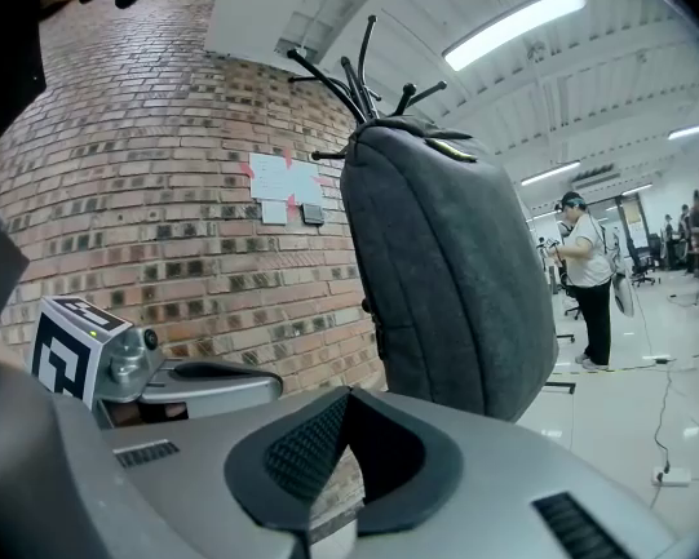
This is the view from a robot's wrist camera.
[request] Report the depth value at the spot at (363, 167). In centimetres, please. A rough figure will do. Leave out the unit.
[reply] 18
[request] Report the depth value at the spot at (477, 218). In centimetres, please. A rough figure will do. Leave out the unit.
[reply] 15
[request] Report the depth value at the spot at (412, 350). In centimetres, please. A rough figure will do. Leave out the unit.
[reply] 15
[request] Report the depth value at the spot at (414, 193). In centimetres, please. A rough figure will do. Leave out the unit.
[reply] 16
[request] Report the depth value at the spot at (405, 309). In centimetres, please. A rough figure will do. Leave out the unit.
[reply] 15
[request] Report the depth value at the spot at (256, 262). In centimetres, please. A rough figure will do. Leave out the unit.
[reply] 60
